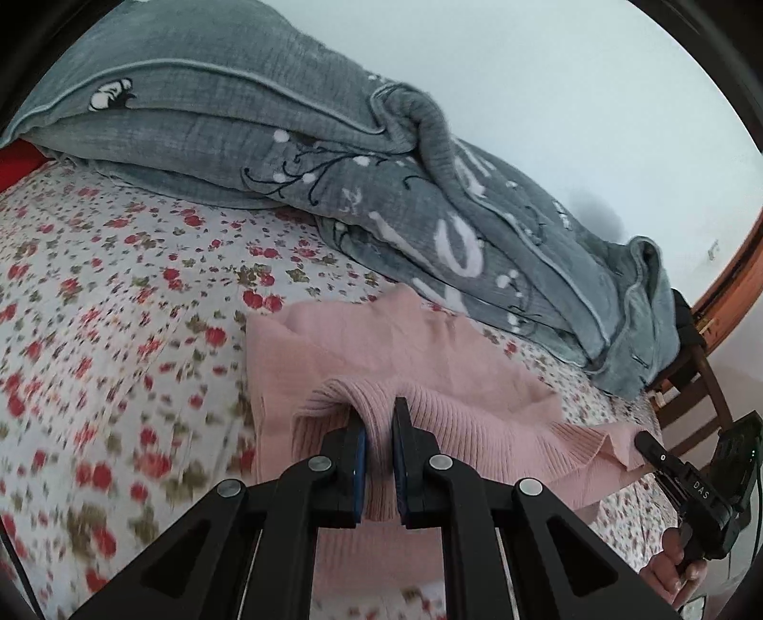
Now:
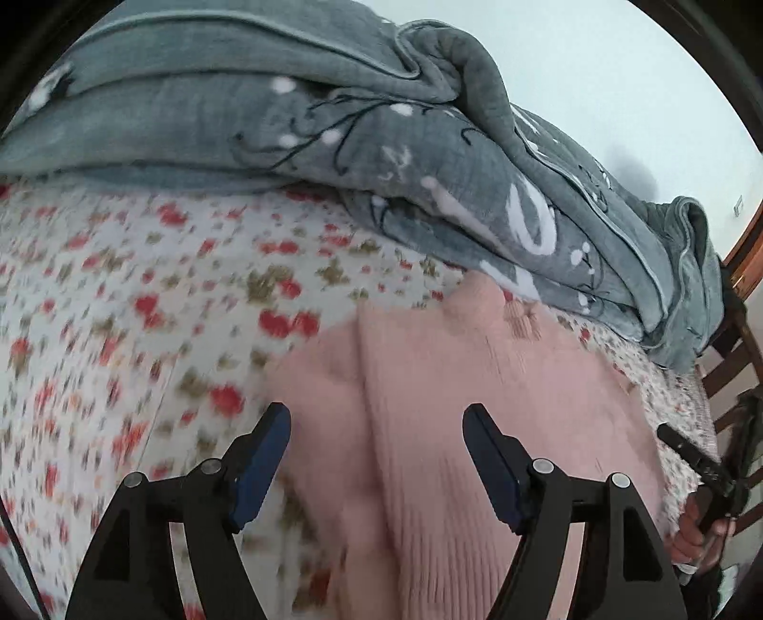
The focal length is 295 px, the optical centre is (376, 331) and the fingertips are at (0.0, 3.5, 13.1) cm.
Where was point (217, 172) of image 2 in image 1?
[228, 190]
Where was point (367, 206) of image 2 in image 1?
[331, 229]
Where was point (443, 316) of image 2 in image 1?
[371, 311]
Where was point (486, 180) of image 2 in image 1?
[417, 216]
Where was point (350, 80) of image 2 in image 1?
[327, 136]
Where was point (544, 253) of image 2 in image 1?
[470, 276]
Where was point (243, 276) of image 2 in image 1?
[237, 267]
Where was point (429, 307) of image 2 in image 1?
[363, 305]
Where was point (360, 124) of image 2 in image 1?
[330, 170]
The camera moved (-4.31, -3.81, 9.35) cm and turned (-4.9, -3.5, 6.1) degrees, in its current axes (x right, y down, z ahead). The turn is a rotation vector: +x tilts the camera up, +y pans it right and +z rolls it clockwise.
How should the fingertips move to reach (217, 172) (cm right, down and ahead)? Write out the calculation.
In image 1: (228, 190)
Lens distortion: too large to triangulate
Depth ≈ 21.5 cm
Right of the camera ≈ -14.8 cm
Down from the camera ≈ -14.8 cm
From the fingertips = (right, down, depth) - fingertips = (-14.8, -14.8, 21.5) - (0.0, 3.5, 13.1) = (-14.8, -18.3, 8.4) cm
Is that point where the fingertips would close? no
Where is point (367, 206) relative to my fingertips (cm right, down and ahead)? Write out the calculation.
In image 1: (331, 229)
Lens distortion: too large to triangulate
Depth ≈ 26.5 cm
Right of the camera ≈ -0.9 cm
Down from the camera ≈ -12.1 cm
From the fingertips = (right, down, depth) - fingertips = (-0.9, -12.1, 26.5) - (0.0, 3.5, 13.1) = (-0.9, -15.6, 13.4) cm
Is that point where the fingertips would close? no
